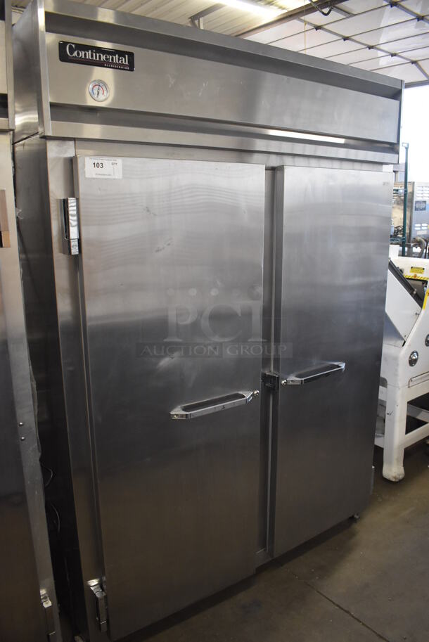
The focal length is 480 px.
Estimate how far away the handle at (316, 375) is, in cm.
184.7
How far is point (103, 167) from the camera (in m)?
1.279
